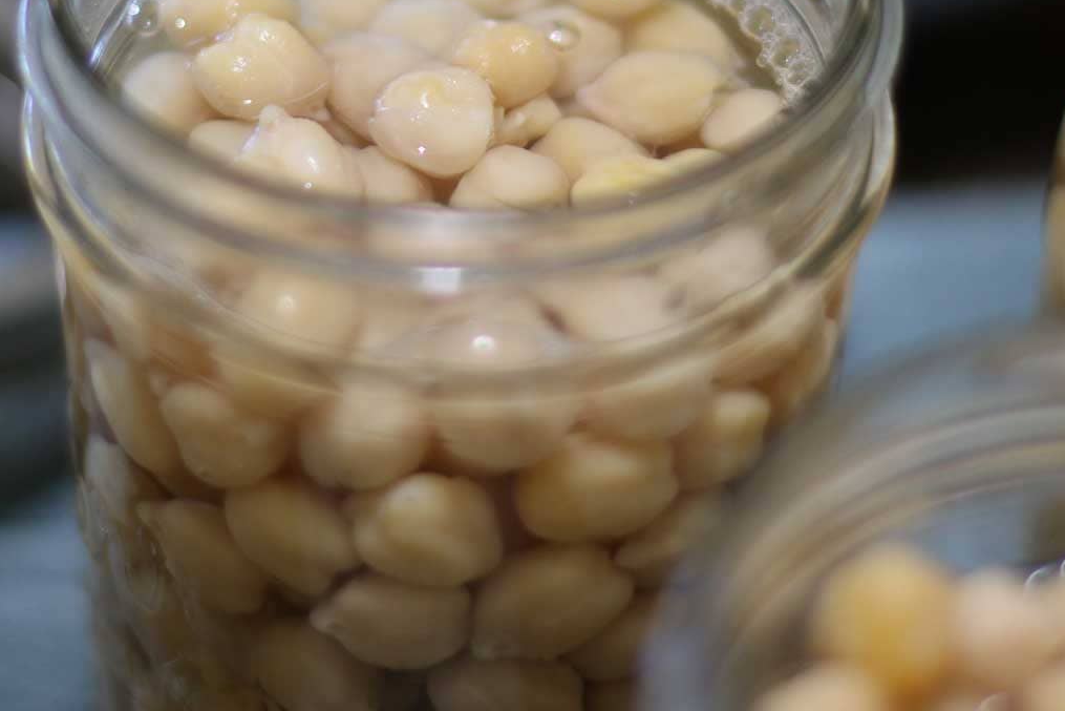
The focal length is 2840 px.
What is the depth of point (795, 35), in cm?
30.8
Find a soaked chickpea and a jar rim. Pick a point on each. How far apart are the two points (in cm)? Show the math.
Soaked chickpea: pixel (395, 622), depth ≈ 27.0 cm
Jar rim: pixel (763, 158), depth ≈ 26.1 cm
Difference in the image plane ≈ 5.6 cm
Depth difference = 27.0 - 26.1 = 0.9 cm
Distance = √(difference in the image plane² + depth difference²) = √(5.6² + 0.9²) = 5.7 cm
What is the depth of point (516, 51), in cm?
29.4
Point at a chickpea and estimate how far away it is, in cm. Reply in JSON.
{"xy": [547, 602], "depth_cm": 27.0}
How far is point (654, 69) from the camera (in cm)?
29.6
